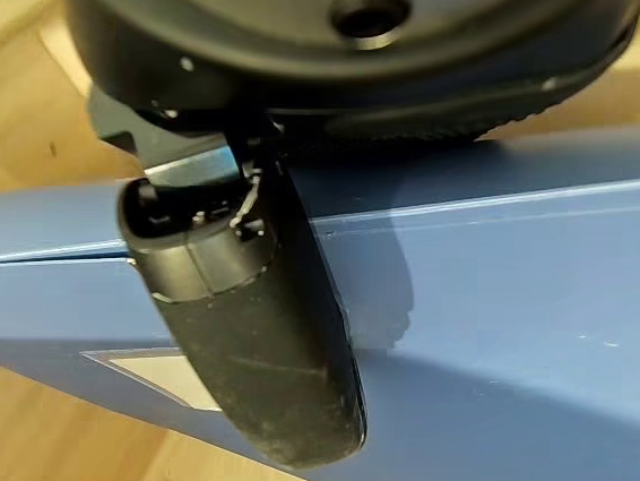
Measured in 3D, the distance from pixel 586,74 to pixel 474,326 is 6.8 cm.
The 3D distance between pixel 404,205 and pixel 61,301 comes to 13.5 cm.
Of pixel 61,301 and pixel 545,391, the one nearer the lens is pixel 545,391.
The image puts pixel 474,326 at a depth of 9.8 cm.
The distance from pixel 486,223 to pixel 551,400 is 8.2 cm.
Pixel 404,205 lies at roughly 8.0 cm from the camera.
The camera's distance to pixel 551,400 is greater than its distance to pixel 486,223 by 3.7 cm.
